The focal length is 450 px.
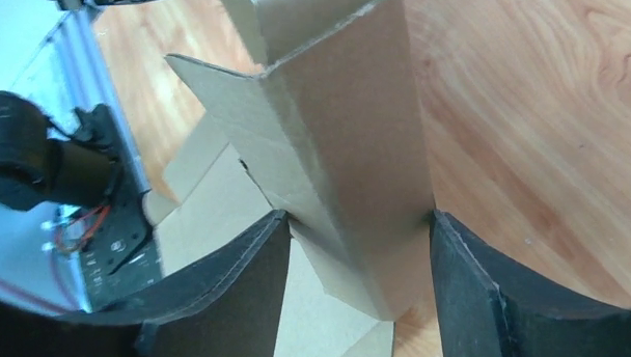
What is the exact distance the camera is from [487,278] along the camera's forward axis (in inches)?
3.32

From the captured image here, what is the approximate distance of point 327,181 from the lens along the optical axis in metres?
0.115

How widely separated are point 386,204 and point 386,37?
0.175 feet

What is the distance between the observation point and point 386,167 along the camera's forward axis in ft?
0.407

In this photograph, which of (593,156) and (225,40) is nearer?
(593,156)

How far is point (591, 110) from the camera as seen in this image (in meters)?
0.251

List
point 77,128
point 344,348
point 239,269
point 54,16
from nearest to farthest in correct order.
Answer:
point 239,269 → point 344,348 → point 77,128 → point 54,16

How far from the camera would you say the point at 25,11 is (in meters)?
0.638

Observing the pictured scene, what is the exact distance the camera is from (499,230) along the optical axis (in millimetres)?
267

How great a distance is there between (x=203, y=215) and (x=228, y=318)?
0.330 meters

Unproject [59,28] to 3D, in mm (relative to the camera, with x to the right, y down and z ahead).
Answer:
(-362, -214, 663)

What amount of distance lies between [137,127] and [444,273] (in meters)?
0.458

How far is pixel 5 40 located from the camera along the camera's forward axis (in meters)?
0.656

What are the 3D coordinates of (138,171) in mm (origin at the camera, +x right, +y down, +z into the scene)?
(-183, -7, 483)

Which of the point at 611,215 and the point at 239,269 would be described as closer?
the point at 239,269

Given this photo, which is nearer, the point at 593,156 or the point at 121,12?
the point at 593,156

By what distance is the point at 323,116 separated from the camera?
4.02 inches

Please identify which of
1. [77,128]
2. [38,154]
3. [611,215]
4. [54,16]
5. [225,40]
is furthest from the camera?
[54,16]

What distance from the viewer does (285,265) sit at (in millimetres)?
143

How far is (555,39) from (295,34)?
24.8 centimetres

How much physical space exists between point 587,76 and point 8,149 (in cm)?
43.4

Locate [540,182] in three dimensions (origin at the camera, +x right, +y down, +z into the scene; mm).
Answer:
(137, 2, 259)

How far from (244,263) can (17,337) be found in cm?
6.0
